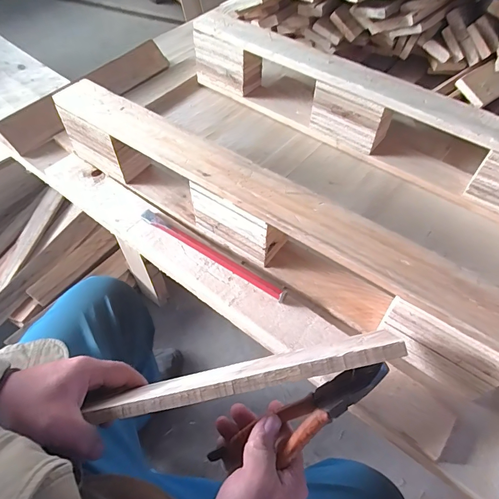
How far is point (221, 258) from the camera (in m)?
0.489
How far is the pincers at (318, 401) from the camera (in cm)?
35.4
